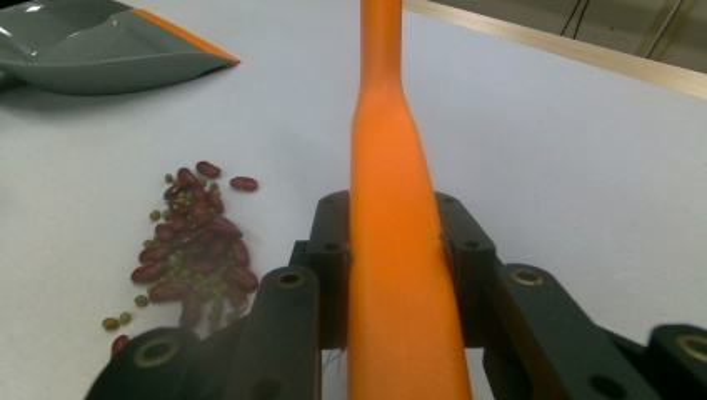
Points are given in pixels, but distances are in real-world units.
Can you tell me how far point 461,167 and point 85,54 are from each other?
1.070 ft

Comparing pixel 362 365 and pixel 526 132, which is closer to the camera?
pixel 362 365

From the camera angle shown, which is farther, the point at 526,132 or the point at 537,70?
the point at 537,70

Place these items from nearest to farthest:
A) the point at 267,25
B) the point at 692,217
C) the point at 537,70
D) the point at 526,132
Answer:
the point at 692,217
the point at 526,132
the point at 537,70
the point at 267,25

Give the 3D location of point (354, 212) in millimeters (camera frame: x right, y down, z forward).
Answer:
(1, 3, 91)

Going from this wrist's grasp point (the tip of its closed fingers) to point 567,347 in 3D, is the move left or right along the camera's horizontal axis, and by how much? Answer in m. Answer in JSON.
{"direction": "right", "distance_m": 0.023}

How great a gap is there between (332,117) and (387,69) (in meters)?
0.137

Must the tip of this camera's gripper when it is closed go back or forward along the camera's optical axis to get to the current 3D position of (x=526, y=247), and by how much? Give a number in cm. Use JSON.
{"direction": "forward", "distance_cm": 5.3}

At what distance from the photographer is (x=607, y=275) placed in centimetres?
15.5

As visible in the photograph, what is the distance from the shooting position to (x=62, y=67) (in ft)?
0.748

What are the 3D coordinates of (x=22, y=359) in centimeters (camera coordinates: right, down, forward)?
(-12.2, 5.9, 13.3)

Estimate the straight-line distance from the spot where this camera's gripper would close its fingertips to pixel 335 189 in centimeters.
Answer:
8.4

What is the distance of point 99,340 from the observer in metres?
0.137

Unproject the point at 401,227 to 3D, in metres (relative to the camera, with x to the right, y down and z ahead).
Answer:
(0.011, 0.006, 0.085)

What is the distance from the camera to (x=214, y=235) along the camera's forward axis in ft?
0.552

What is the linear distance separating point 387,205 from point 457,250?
0.78 inches

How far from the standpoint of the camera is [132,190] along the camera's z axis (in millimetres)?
194

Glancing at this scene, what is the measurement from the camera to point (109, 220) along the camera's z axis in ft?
0.587

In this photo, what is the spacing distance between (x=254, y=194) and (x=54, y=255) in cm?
9.4

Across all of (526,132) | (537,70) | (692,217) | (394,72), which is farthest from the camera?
(537,70)

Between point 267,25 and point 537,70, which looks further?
point 267,25

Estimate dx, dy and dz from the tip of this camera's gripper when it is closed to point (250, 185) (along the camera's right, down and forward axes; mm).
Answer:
(-63, -16, 82)

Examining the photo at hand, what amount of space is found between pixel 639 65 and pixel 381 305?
1.303 feet

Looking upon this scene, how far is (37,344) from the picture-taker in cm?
13.6

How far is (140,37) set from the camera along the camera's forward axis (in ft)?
1.076

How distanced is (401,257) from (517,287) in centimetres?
2.5

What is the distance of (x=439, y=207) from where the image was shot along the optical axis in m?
0.096
